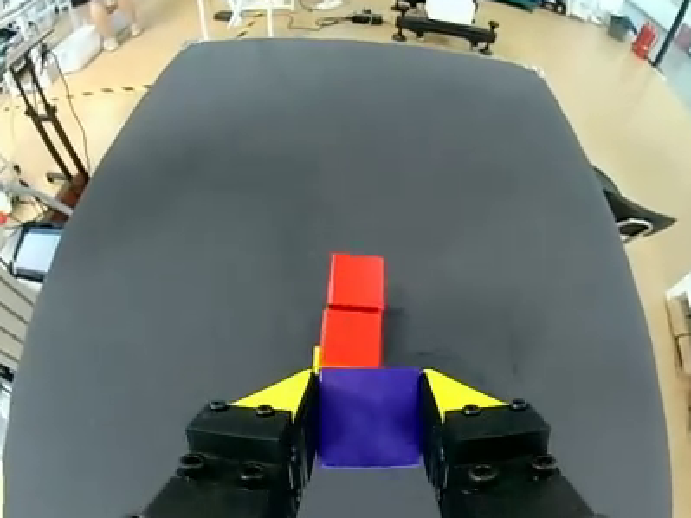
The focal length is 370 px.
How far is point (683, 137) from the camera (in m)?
2.054
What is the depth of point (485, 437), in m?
0.072
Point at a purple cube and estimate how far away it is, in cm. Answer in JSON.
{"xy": [368, 402], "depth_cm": 10.4}
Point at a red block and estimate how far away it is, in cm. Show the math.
Location: (357, 276)
Edge pixels: (329, 280), (384, 283)
Span in the image = √((384 - 329)² + (283 - 280)²) = 55 px
Real span ≈ 2.9 cm
Depth = focal length · real span / span in the image = 370 · 2.9 / 55 = 19.5 cm
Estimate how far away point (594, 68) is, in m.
2.375
